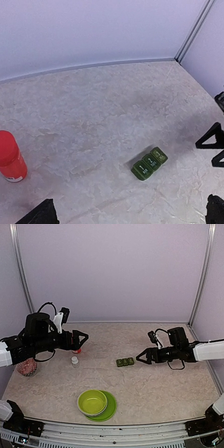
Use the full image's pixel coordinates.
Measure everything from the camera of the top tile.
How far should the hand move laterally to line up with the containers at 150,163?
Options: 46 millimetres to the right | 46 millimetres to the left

46 millimetres to the right

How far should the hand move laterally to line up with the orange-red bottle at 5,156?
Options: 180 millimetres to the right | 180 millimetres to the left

180 millimetres to the left

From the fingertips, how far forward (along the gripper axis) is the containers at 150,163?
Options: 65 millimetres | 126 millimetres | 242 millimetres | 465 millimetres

242 millimetres

